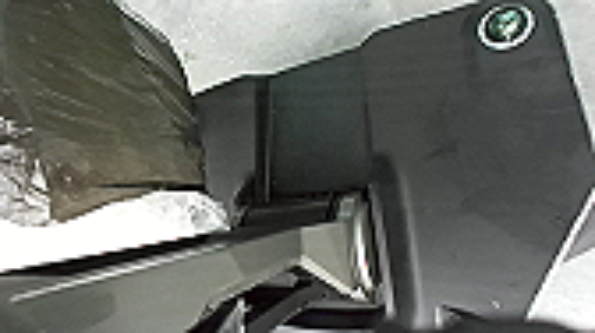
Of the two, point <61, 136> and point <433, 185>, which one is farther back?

Point <433, 185> is farther.

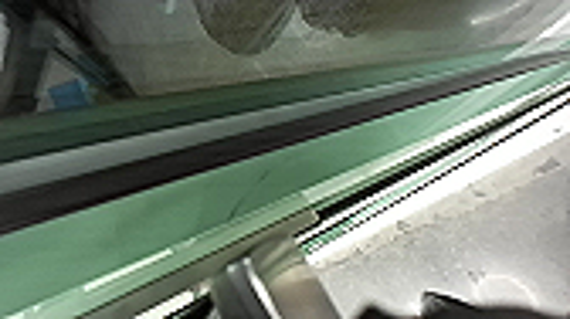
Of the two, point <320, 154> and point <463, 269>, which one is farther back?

Point <463, 269> is farther.

